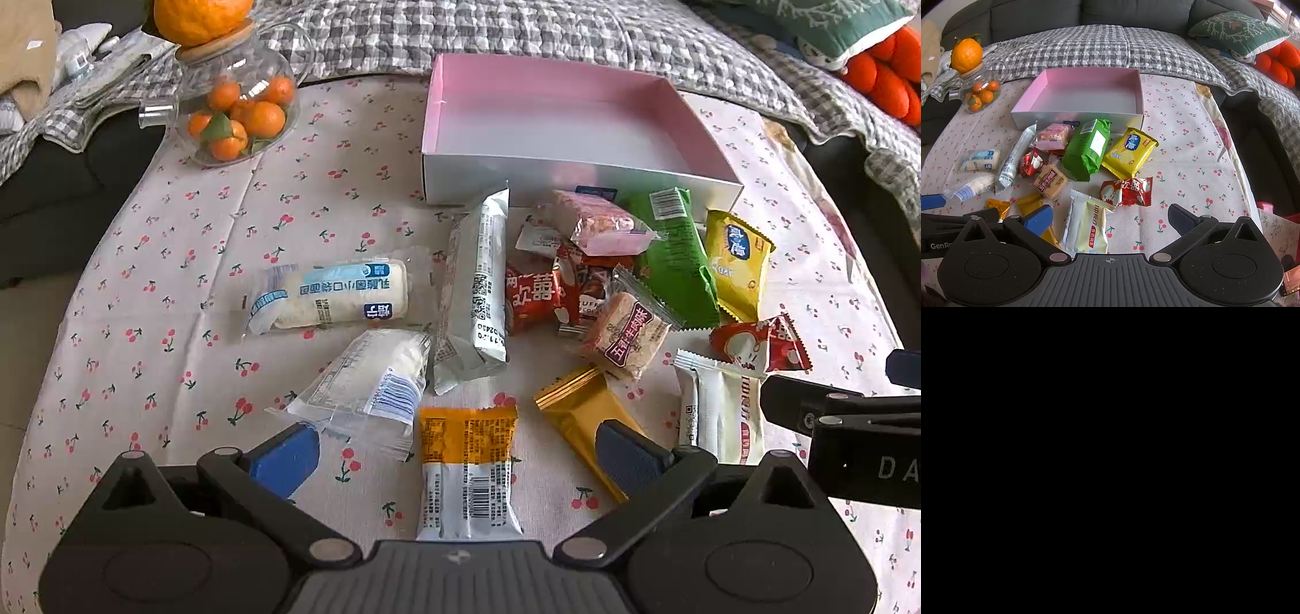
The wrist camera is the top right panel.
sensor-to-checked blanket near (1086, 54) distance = 0.426 meters
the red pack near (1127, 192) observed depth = 0.222 meters
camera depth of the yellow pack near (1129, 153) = 0.261 meters
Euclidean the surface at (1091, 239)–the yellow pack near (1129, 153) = 0.134 meters
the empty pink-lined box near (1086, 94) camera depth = 0.393 meters
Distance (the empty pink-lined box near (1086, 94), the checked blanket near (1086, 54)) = 0.147 meters
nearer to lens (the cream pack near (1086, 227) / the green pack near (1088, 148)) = the cream pack
